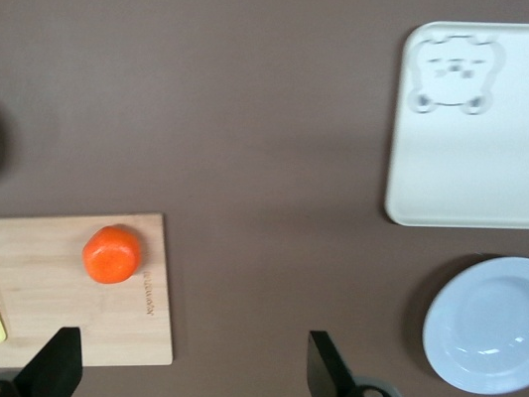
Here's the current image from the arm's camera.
**Question:** The orange located at (111, 256) or the plate located at (479, 319), farther from camera?
**Answer:** The plate is the farther one.

**Question:** Planning a pinch grasp on the orange located at (111, 256): how wide is it? A rough figure will do.
**Answer:** My estimate is 7 centimetres.

**Question:** I need the actual distance from the plate located at (479, 319) to the orange located at (111, 256), not the on-screen one. A rough figure will do.
**Answer:** Looks like 54 centimetres.

**Question:** Guess how far the wooden cutting board located at (41, 286) is from the lens. A rough figure will do.
**Answer:** About 56 centimetres from the camera.

